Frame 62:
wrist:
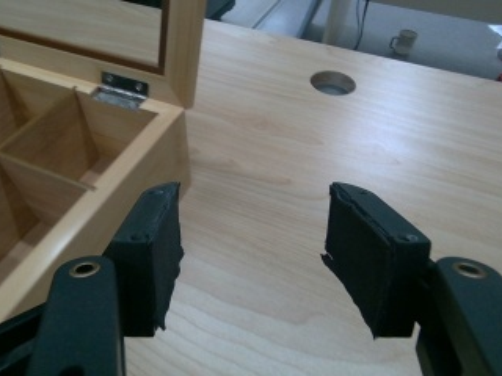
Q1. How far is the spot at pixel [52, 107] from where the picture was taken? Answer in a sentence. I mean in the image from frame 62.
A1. The depth of the spot at pixel [52, 107] is 21.0 centimetres.

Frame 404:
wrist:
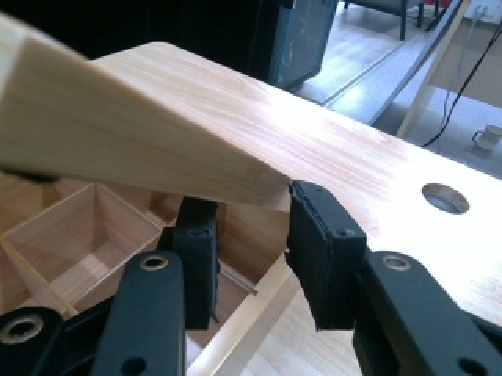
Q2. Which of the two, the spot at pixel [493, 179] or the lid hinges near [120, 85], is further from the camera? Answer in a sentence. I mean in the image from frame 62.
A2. Seen from the camera, of the spot at pixel [493, 179] and the lid hinges near [120, 85] the further one is the spot at pixel [493, 179].

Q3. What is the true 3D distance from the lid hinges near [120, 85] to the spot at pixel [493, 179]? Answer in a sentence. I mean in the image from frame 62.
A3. The lid hinges near [120, 85] and the spot at pixel [493, 179] sit about 30.6 centimetres from each other.

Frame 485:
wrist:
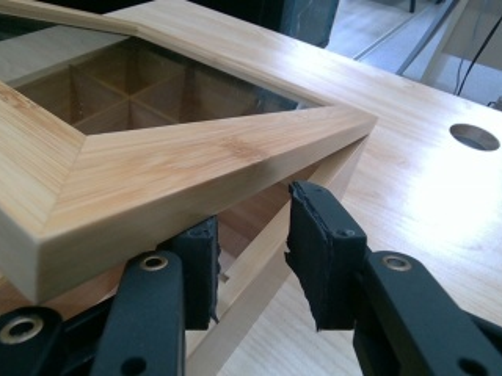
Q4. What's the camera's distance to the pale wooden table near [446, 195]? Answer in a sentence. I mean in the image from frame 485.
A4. From where the picture was taken, the pale wooden table near [446, 195] is about 31.2 centimetres away.

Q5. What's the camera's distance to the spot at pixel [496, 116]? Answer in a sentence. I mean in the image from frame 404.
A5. Relative to the camera, the spot at pixel [496, 116] sits at a depth of 206.4 centimetres.

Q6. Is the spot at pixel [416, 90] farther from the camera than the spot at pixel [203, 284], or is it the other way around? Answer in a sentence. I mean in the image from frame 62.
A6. Between the spot at pixel [203, 284] and the spot at pixel [416, 90], the one that lies farther from the camera is the spot at pixel [416, 90].

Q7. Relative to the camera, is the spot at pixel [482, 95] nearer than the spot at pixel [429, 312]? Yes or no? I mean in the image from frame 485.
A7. no

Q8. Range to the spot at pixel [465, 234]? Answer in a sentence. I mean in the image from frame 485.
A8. The distance from the camera to the spot at pixel [465, 234] is 28.1 centimetres.

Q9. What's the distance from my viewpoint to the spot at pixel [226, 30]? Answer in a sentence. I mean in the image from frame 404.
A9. From the lens, the spot at pixel [226, 30] is about 140.0 centimetres away.

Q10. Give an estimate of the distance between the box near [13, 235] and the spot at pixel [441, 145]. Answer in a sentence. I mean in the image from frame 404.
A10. The vector from the box near [13, 235] to the spot at pixel [441, 145] has a length of 192.5 centimetres.

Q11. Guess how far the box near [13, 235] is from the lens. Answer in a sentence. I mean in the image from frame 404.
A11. The z-distance from the camera to the box near [13, 235] is 20.2 centimetres.

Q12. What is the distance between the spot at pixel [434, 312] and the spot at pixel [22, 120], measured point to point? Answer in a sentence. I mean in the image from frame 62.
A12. The 3D distance between the spot at pixel [434, 312] and the spot at pixel [22, 120] comes to 30.9 centimetres.

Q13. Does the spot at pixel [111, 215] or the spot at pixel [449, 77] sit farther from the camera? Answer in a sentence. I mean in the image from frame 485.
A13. Measured from the camera, the farther of the spot at pixel [111, 215] and the spot at pixel [449, 77] is the spot at pixel [449, 77].

